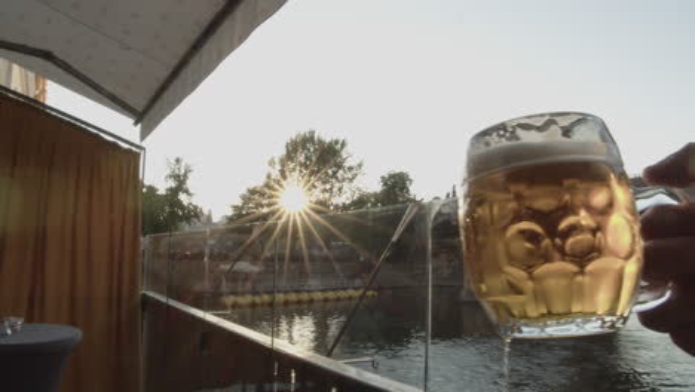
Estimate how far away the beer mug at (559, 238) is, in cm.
50.1
